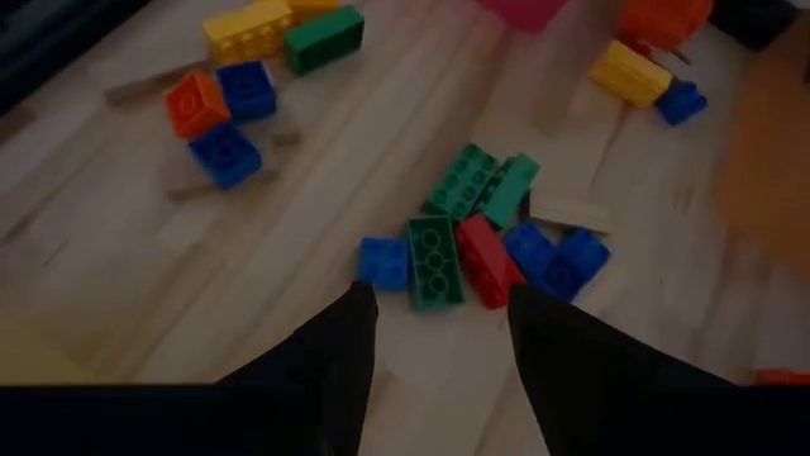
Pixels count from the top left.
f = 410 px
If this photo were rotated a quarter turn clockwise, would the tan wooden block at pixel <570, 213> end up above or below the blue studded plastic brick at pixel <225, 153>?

Below.

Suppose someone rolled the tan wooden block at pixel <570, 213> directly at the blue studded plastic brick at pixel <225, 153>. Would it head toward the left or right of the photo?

Left.

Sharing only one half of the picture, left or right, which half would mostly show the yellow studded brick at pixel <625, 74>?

Right.

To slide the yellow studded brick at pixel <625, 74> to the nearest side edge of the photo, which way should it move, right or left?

Right.

